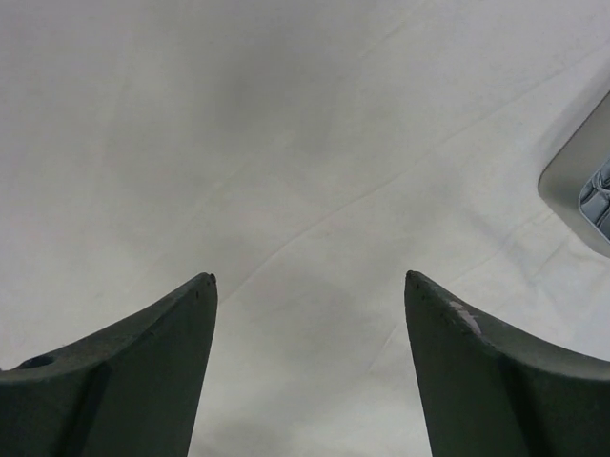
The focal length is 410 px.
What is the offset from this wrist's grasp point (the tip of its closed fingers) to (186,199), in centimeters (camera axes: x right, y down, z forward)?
(-5.7, -3.3, 4.4)

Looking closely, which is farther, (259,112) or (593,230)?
(593,230)

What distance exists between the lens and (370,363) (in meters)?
0.25

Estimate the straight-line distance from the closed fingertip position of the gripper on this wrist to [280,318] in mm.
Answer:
85

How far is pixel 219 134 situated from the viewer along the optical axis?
185 mm

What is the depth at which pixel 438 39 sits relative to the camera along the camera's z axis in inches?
7.58

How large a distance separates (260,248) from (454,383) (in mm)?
130

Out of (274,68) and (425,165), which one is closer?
(274,68)

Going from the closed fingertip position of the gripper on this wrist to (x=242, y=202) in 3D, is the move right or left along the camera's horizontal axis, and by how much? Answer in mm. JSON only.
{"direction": "left", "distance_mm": 31}

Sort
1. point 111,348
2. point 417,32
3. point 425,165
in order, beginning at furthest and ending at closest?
point 425,165, point 417,32, point 111,348

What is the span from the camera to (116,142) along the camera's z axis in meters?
0.18

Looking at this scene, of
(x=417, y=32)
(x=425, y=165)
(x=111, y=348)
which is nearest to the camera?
(x=111, y=348)

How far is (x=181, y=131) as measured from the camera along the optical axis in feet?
0.59

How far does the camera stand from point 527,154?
227mm

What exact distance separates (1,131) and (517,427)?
0.20m

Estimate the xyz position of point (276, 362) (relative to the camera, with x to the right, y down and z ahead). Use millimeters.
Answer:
(-16, 77, 237)

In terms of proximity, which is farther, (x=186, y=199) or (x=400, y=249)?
(x=400, y=249)

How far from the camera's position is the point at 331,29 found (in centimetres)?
18.0

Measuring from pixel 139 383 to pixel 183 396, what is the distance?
0.100ft

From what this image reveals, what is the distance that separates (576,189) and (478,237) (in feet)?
0.18

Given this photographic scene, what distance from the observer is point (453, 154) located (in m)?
0.21

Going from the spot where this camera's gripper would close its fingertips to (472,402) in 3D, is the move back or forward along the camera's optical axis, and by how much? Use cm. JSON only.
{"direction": "back", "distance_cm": 6.5}

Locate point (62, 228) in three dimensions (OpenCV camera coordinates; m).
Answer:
(-0.109, 0.000, 0.186)

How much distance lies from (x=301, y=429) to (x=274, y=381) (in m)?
0.04

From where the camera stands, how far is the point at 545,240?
0.25 meters

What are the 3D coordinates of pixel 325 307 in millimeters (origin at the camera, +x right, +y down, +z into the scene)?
(12, 44, 231)

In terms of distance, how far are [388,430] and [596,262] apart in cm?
18.1
